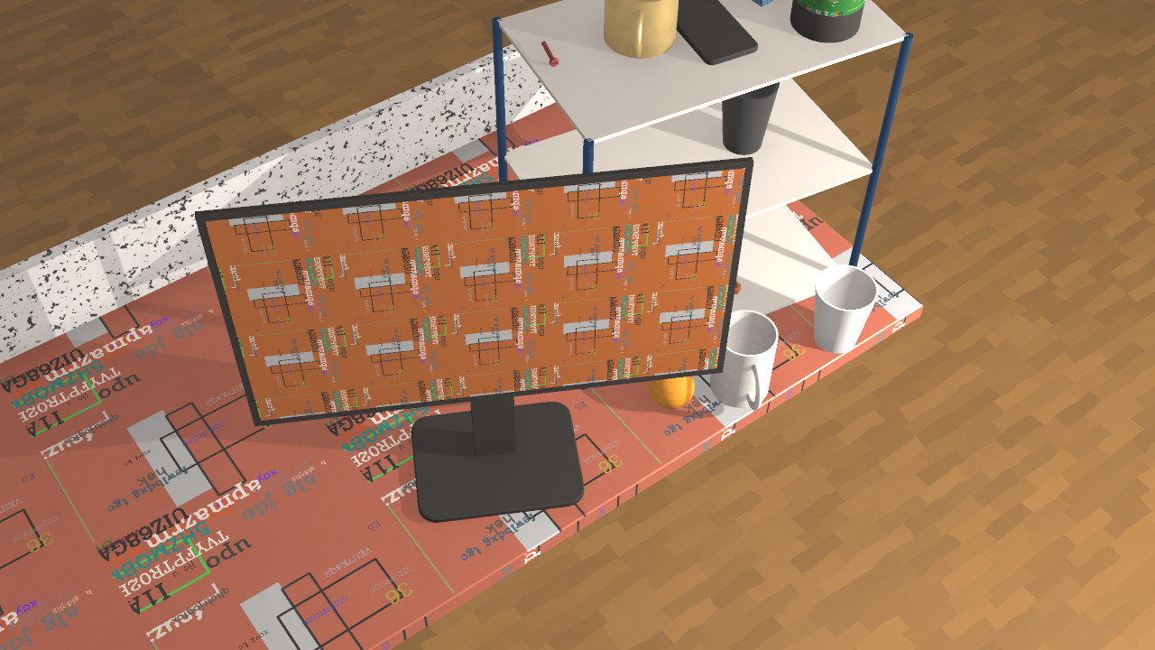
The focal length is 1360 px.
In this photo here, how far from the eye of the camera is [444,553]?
5.702 feet

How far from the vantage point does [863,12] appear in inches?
68.22

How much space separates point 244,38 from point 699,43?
248.2 cm

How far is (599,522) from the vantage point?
2824mm

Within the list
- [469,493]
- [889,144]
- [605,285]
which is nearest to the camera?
[605,285]

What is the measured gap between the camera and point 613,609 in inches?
106.00

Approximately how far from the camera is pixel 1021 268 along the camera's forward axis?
330.5cm

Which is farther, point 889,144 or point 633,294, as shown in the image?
point 889,144

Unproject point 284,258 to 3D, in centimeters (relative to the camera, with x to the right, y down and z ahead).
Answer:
(-31.7, -7.2, 147.2)

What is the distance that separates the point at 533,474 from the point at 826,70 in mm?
2304

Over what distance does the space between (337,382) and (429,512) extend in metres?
0.233

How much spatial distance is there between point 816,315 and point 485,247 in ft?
2.021

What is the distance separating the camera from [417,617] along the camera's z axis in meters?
1.679

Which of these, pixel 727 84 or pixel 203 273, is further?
pixel 203 273

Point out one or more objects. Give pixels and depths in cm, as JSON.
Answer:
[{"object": "mug", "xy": [640, 26], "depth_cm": 159.9}]

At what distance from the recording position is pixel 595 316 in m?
1.625

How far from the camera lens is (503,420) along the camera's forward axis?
5.811ft

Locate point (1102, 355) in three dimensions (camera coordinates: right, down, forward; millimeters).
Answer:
(1209, 70, 3131)
